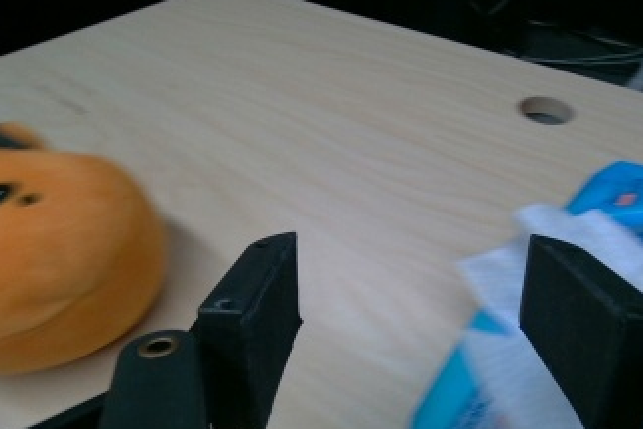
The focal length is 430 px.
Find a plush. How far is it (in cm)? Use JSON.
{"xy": [58, 241], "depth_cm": 18.4}
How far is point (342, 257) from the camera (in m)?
0.28
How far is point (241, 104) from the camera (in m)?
0.41
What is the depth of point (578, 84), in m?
0.42
